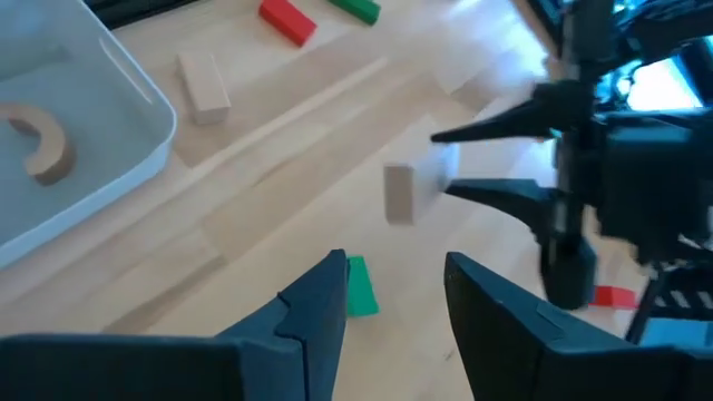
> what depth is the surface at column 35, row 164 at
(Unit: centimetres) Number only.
26.2
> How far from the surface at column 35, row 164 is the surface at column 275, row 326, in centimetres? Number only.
30.5
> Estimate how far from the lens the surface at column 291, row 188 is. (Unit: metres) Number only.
0.378
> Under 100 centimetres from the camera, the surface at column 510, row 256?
Yes.
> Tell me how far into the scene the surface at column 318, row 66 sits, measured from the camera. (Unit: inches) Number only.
16.8
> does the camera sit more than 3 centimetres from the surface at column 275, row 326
Yes.
